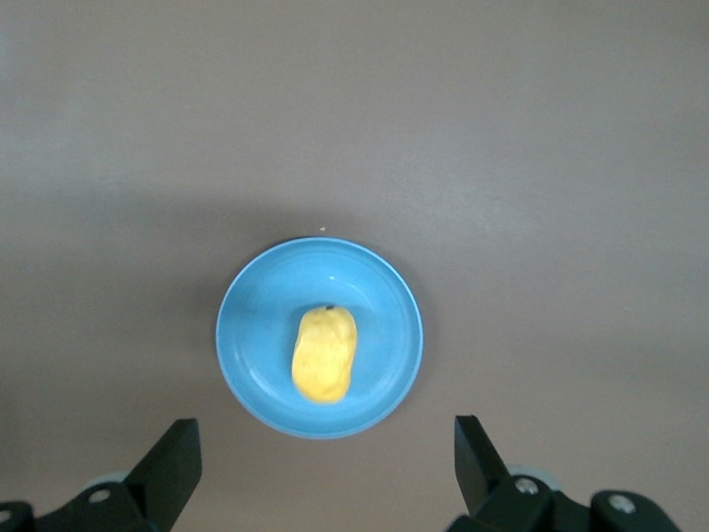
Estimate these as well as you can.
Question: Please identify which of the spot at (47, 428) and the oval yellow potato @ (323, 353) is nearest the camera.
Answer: That's the oval yellow potato @ (323, 353).

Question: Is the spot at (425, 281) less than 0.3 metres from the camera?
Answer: no

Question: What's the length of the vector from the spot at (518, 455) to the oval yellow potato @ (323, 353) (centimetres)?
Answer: Just about 23.4 centimetres.

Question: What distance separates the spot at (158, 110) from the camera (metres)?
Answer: Around 0.406 metres.

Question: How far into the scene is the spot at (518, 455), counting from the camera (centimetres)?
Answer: It's about 43.6 centimetres away.

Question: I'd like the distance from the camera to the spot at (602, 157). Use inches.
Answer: The camera is 15.8 inches from the spot at (602, 157).

